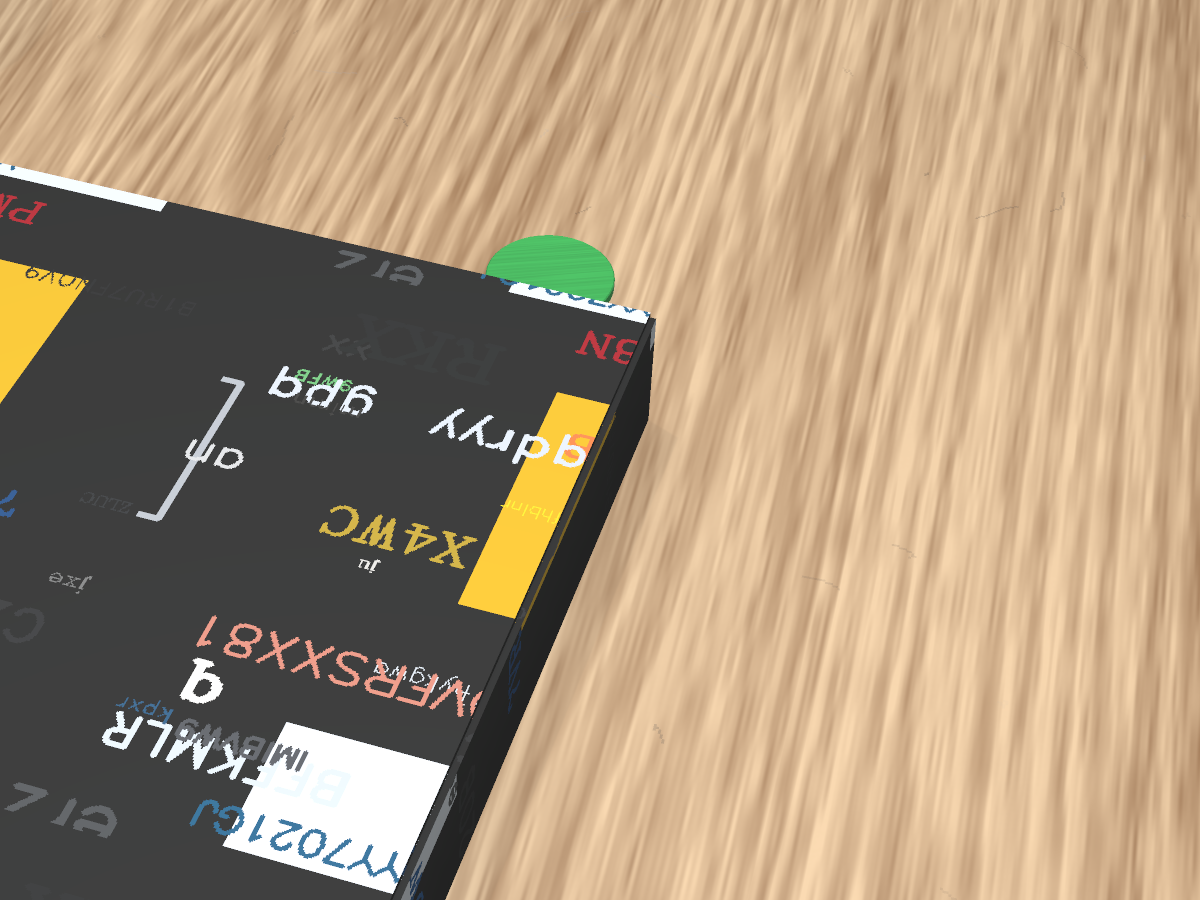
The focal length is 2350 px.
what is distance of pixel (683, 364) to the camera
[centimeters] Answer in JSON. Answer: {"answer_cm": 39.9}
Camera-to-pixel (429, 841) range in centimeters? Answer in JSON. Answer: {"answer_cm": 30.1}
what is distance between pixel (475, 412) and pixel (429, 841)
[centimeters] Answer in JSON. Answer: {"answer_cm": 7.7}
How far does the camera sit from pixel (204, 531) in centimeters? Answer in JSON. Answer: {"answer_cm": 33.5}
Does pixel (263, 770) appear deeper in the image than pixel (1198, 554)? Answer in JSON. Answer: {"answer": false}
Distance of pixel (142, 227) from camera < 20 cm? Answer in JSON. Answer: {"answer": false}
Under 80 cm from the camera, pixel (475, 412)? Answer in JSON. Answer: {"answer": true}
